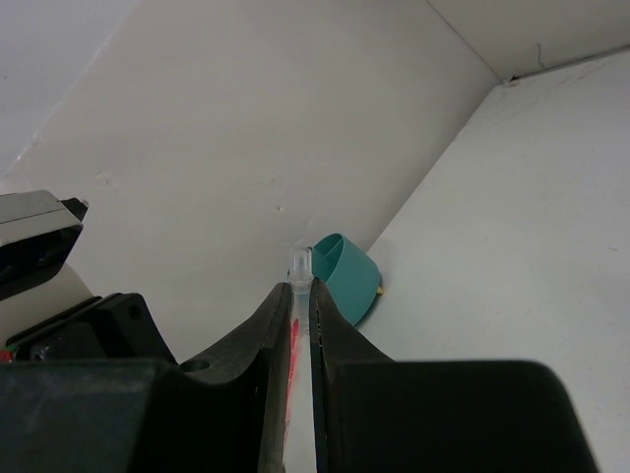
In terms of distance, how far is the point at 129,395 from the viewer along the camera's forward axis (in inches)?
1.25

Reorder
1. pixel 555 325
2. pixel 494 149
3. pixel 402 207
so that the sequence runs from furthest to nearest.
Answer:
1. pixel 402 207
2. pixel 494 149
3. pixel 555 325

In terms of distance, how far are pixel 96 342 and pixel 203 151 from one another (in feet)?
1.741

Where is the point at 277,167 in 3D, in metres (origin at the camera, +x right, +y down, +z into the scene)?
(-0.070, -0.127, 0.689)

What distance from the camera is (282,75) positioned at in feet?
2.175

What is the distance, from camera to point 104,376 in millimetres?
33

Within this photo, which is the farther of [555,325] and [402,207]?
[402,207]

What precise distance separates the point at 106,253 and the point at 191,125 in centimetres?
26.0

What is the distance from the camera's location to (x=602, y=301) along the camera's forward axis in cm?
31.6

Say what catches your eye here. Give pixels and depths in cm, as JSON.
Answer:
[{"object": "wall", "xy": [197, 149], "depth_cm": 65.7}, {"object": "teal organizer", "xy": [346, 279], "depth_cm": 54.3}]

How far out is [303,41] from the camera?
66.0cm

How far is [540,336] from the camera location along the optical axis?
341 mm

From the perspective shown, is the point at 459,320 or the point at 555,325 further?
the point at 459,320

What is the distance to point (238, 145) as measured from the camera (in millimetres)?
669

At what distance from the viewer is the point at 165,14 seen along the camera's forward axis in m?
0.611

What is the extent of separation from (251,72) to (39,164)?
0.371 meters

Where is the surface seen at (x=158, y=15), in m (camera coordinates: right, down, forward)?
(-0.250, -0.355, 0.610)

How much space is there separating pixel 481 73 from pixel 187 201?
1.954 ft
